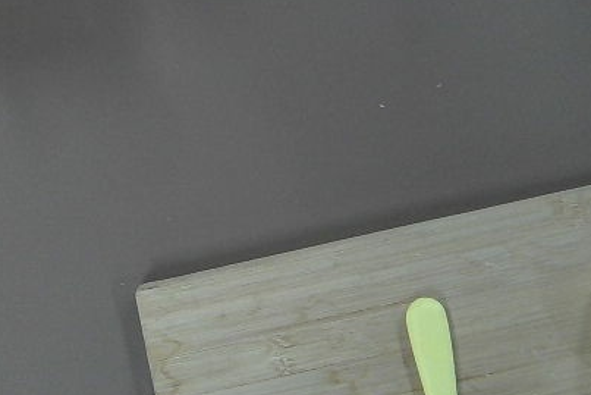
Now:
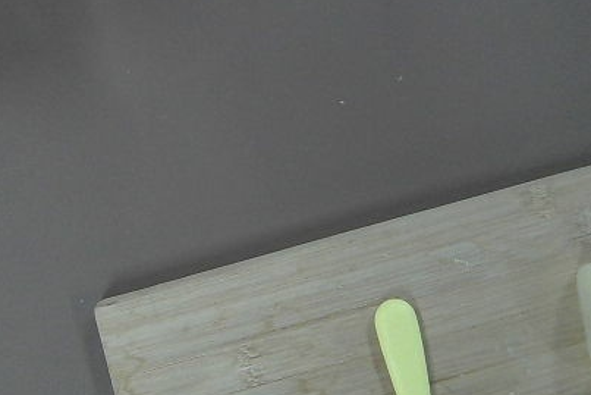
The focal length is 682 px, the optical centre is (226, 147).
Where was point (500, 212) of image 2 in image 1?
[532, 219]
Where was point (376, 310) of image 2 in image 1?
[407, 307]
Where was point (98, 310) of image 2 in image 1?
[139, 294]
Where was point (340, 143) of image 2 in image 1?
[379, 145]
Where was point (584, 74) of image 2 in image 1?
out of view
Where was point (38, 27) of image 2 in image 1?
[93, 18]
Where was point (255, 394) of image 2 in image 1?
[287, 382]
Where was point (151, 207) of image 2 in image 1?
[194, 197]
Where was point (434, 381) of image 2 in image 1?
[461, 379]
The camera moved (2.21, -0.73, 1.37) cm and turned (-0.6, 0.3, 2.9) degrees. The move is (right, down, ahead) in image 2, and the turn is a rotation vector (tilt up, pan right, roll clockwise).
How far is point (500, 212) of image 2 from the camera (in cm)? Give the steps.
Same point in image 1: (532, 219)
Lens distortion: small
Corrected for the turn = (532, 219) rotated by (0.6, -0.3, -2.9) degrees = (530, 196)
Parallax in x = 530 − 500 = 30 px
Pixels from centre = 530 − 226 = 304 px
Depth = (focal length × move right − pixels from centre × move ahead) / parallax = (682 × 2.21 − 304 × 1.37) / 30 = (1507.22 − 416.48) / 30 = 1090.74 / 30 = 36.4 cm
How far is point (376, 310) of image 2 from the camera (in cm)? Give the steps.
Same point in image 1: (407, 307)
Lens distortion: small
Corrected for the turn = (407, 307) rotated by (0.6, -0.3, -2.9) degrees = (410, 290)
Parallax in x = 410 − 376 = 34 px
Pixels from centre = 410 − 226 = 184 px
Depth = (focal length × move right − pixels from centre × move ahead) / parallax = (682 × 2.21 − 184 × 1.37) / 34 = (1507.22 − 252.08) / 34 = 1255.14 / 34 = 36.9 cm
